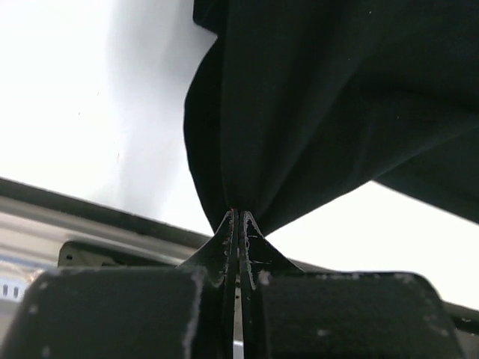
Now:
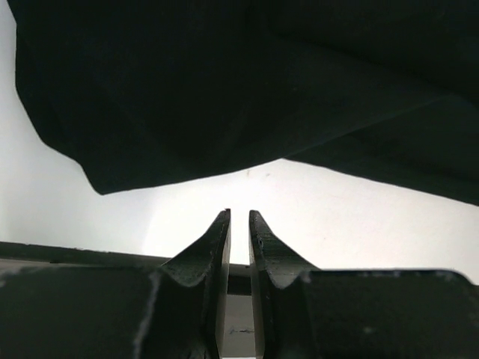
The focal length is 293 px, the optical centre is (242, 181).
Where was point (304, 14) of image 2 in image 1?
[374, 70]
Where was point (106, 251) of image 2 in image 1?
[187, 229]
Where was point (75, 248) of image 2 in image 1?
[164, 223]
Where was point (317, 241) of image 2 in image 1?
[353, 248]
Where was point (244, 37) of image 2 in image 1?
[329, 82]
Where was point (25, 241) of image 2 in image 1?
[128, 212]
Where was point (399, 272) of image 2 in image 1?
on the gripper
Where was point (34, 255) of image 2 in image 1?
[129, 225]
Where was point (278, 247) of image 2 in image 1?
on the gripper
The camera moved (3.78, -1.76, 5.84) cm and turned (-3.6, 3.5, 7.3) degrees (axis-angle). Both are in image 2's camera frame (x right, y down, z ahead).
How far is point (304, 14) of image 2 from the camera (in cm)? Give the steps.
Match in image 1: (374, 70)
Lens distortion: small
Corrected for the turn = (374, 70) rotated by (3.6, -3.5, -7.3) degrees = (340, 36)
Disparity in x = 340 - 304 = 36 px
Pixels from centre = 340 - 242 = 98 px
Depth = (focal length * move right - pixels from centre * move ahead) / disparity = (293 * 3.78 - 98 * 5.84) / 36 = (1107.54 - 572.32) / 36 = 535.22 / 36 = 14.9 cm
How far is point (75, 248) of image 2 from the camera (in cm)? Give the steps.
Match in image 1: (164, 223)
Lens distortion: small
Corrected for the turn = (164, 223) rotated by (3.6, -3.5, -7.3) degrees = (150, 216)
Disparity in x = 150 - 75 = 75 px
Pixels from centre = 150 - 242 = -92 px
Depth = (focal length * move right - pixels from centre * move ahead) / disparity = (293 * 3.78 - (-92) * 5.84) / 75 = (1107.54 - (-537.28)) / 75 = 1644.82 / 75 = 21.9 cm
